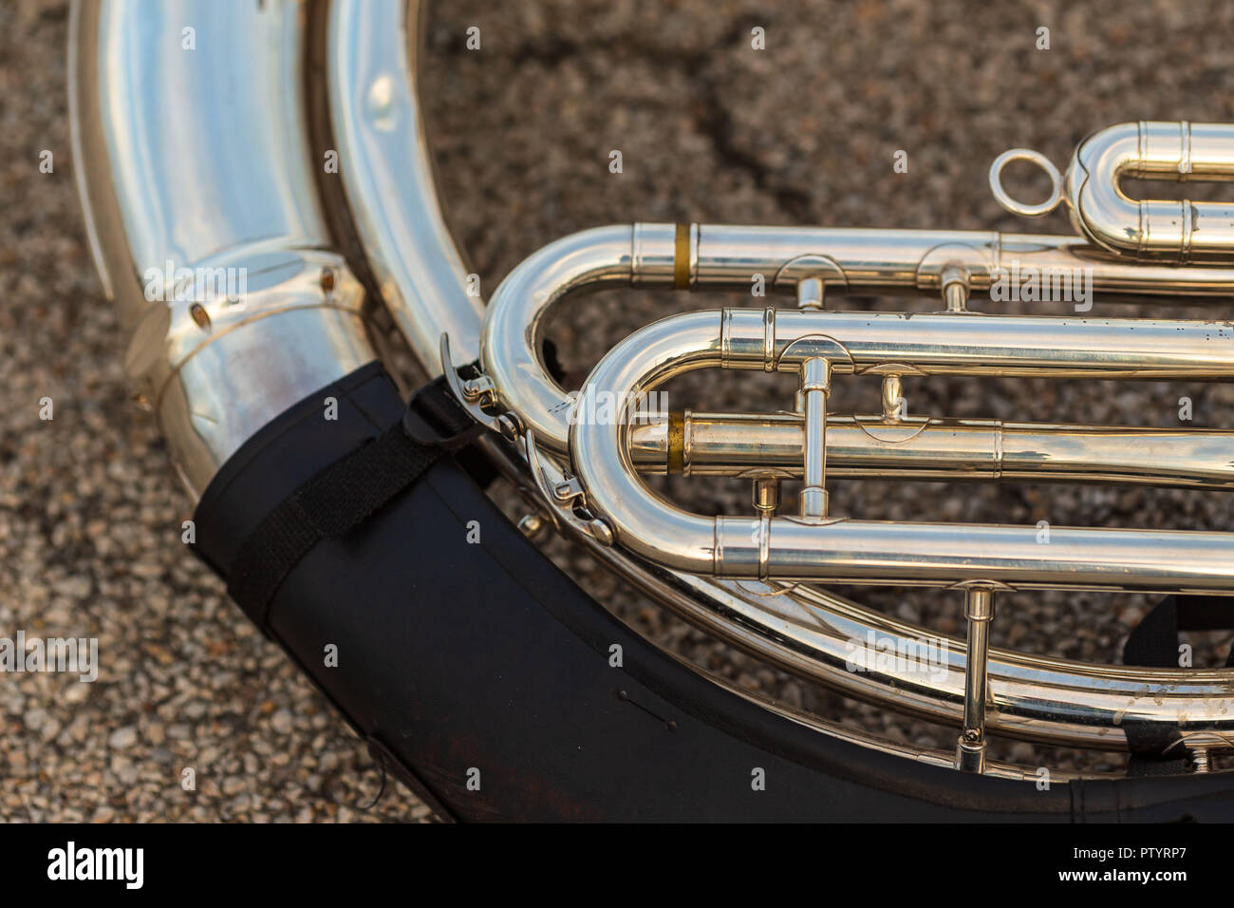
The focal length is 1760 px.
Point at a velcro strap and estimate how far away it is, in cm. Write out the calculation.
Pixel: (345, 496)
Edge pixels: (230, 595), (457, 404)
Apparent size = √((457 - 230)² + (595 - 404)²) = 297 px
Actual size ≈ 10.0 cm
Distance from the camera = focal length × actual size / apparent size = 1760 × 10.0 / 297 = 59.3 cm
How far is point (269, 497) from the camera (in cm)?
59.5
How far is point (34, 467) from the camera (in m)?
0.72
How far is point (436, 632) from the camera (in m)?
0.58
